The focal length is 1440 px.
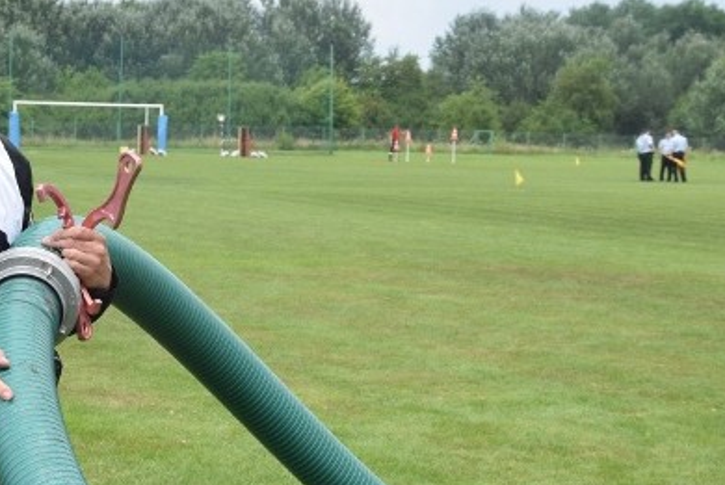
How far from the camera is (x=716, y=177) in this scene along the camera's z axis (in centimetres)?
5835

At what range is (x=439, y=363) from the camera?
12086mm

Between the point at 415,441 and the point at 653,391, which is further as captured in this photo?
the point at 653,391

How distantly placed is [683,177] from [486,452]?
4445 centimetres

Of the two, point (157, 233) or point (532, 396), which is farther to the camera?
point (157, 233)

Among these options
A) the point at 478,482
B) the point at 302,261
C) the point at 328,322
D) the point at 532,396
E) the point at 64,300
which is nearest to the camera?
the point at 64,300

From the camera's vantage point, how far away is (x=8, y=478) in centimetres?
296

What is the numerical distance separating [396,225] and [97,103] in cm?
5367

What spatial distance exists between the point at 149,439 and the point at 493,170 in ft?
175

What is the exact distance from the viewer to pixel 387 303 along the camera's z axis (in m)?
15.7

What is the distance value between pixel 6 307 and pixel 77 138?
245 ft

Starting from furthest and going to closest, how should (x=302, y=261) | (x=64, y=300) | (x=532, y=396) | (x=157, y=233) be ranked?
(x=157, y=233)
(x=302, y=261)
(x=532, y=396)
(x=64, y=300)

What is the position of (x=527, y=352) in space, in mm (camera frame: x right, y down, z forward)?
(1447, 964, 12715)

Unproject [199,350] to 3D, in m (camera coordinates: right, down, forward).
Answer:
(-0.48, 0.32, 4.25)

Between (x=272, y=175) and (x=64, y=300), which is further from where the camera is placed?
(x=272, y=175)

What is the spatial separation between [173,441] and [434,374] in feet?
10.2

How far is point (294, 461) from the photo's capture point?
14.8 ft

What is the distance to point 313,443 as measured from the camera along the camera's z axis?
4.48m

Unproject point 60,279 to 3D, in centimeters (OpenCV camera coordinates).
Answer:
(-74, 9, 350)

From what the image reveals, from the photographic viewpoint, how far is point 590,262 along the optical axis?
20306 millimetres

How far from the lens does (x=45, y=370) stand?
3206 millimetres

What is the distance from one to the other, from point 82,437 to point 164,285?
524 centimetres

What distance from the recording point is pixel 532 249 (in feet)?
72.6
